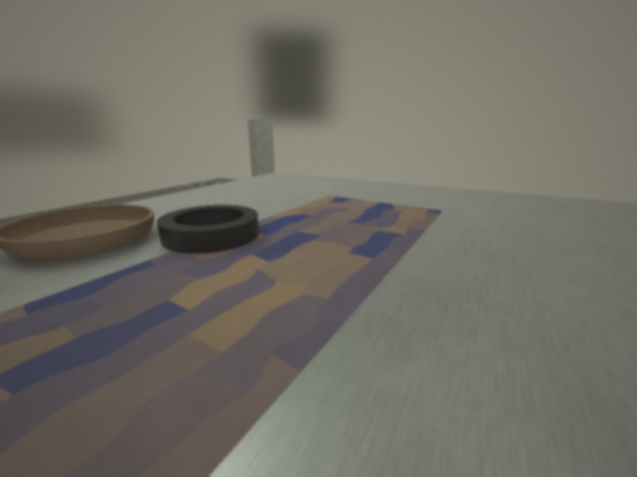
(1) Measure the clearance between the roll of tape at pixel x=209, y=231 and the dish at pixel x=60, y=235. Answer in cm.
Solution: ~1.3cm
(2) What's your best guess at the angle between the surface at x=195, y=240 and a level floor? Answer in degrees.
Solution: ~90°
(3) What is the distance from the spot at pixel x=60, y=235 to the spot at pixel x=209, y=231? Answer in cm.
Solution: ~18.7cm
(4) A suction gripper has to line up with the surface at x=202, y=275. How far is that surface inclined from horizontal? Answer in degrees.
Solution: ~0°
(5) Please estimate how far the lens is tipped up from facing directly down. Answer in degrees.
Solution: ~70°
